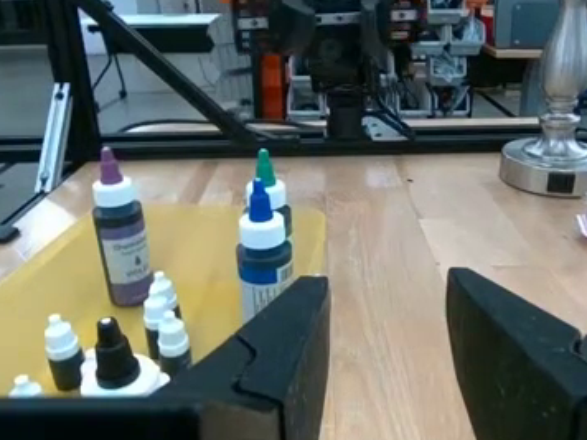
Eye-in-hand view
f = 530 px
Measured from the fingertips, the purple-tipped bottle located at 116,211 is 313 millimetres away.
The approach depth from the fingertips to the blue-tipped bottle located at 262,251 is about 155 millimetres.
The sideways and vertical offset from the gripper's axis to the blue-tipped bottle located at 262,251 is 50 millimetres left and 69 millimetres down.
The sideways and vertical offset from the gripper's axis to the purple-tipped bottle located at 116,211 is 167 millimetres left and 86 millimetres down.
